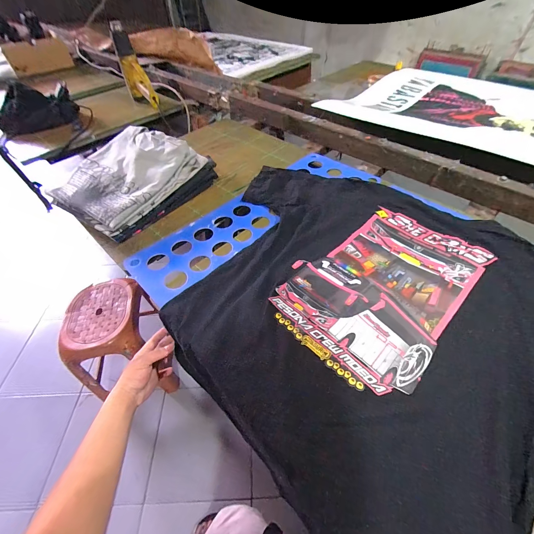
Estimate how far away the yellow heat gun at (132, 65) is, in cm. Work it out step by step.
Opposite edges: (111, 21), (154, 108)
Real span ≈ 35.5 cm
Apparent span = √((154 − 111)² + (108 − 21)²) = 97 px
Focal length ≈ 260 px
Depth = focal length × real span ÷ apparent span = 260 × 35.5 ÷ 97 = 95.2 cm
